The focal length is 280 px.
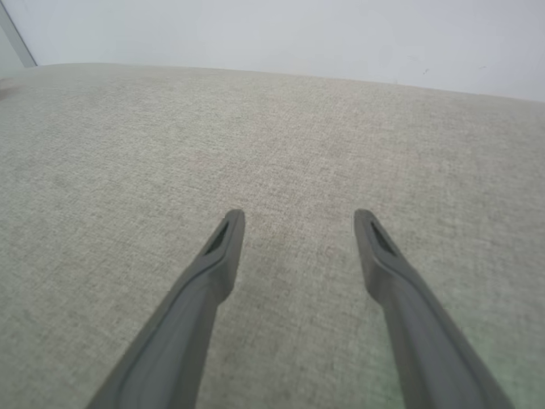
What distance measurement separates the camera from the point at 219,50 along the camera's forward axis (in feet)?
1.687

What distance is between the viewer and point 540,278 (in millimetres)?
91

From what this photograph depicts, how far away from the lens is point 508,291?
0.294 feet

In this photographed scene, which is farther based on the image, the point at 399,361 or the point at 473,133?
the point at 473,133

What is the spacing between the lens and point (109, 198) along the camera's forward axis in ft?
0.496

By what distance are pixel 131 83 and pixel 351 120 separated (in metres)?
0.245

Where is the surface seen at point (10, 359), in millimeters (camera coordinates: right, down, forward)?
(-89, 53, 97)

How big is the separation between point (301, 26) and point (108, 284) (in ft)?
1.498

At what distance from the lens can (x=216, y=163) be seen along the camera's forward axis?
164mm

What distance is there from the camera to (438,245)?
0.107 meters

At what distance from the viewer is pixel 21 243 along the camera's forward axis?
135 millimetres

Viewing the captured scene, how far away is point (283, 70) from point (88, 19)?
47.1 cm

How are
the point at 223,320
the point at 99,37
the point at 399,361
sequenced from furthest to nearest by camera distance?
1. the point at 99,37
2. the point at 223,320
3. the point at 399,361

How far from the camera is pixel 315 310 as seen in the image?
0.310 feet

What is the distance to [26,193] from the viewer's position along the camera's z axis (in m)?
0.163

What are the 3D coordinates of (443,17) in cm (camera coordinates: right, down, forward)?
(22.7, -24.9, 33.9)

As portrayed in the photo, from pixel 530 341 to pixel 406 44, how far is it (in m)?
0.421

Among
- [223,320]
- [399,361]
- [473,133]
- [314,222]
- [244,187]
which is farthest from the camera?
[473,133]

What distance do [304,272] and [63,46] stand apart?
90.5 centimetres

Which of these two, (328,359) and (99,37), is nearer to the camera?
(328,359)

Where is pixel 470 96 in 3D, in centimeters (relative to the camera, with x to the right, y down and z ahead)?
(17.9, -9.8, 23.1)

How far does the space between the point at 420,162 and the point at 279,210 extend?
0.281 feet
